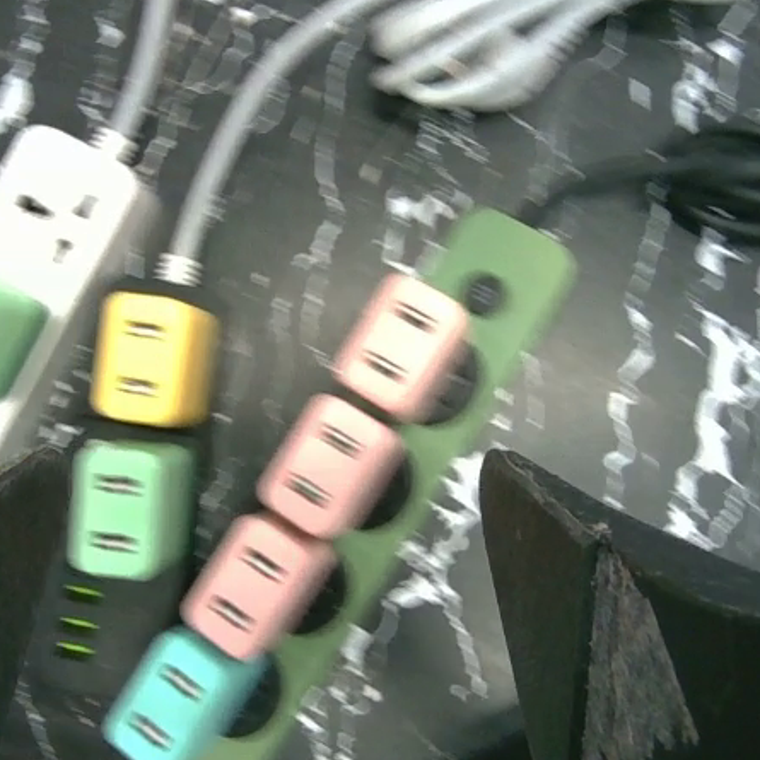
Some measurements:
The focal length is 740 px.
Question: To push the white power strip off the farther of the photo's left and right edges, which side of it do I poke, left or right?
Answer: Left.

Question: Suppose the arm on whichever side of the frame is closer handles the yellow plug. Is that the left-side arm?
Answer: Yes.

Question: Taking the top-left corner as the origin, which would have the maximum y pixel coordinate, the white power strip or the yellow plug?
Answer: The yellow plug.

